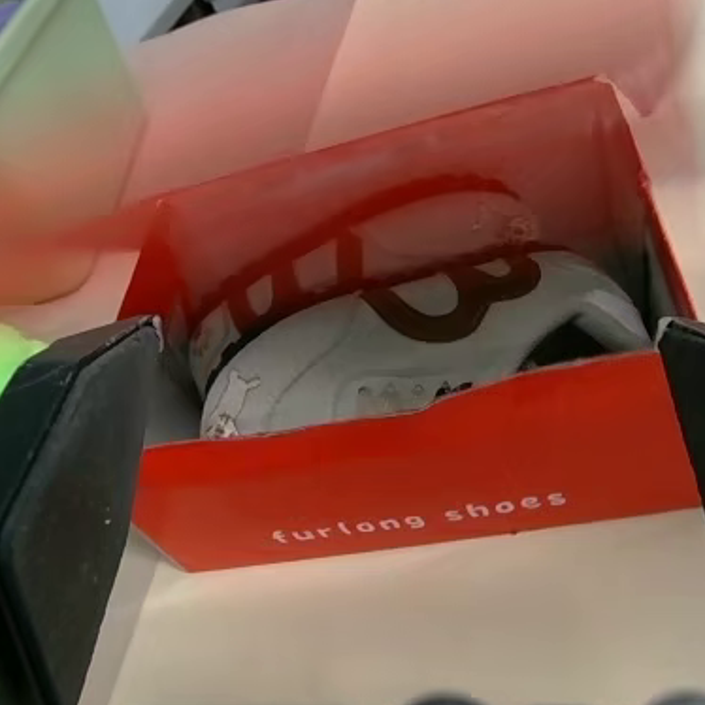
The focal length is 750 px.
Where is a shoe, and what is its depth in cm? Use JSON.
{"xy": [381, 351], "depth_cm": 25.8}
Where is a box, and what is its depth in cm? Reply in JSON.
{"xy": [344, 492], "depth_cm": 23.7}
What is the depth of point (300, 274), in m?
0.311
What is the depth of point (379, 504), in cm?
24.0
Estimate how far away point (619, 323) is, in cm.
24.4
